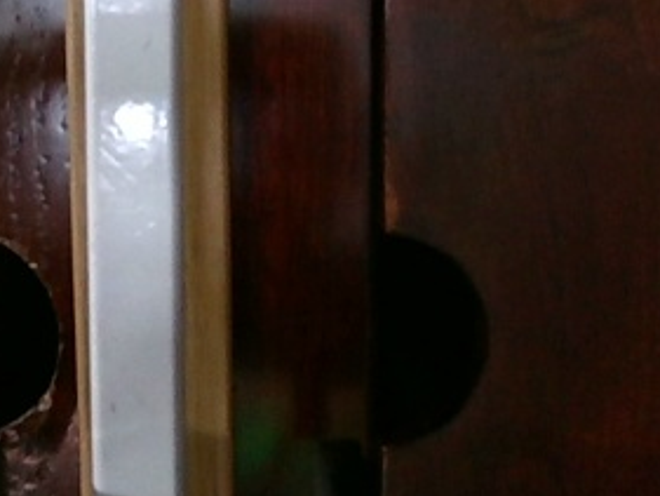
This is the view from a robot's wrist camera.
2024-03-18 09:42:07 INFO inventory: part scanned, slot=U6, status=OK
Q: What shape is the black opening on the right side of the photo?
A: It is roughly a half circle.
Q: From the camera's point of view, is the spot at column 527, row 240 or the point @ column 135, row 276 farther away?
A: the spot at column 527, row 240
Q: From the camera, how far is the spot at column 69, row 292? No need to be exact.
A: 168 mm
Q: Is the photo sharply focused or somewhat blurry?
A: Somewhat blurry
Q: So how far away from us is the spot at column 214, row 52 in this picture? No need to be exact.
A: 154 mm
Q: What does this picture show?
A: It shows a close-up of dark reddish-brown wooden surfaces with dark rounded cutouts and a glossy white vertical strip with tan edges.
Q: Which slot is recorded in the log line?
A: The slot recorded is U6.
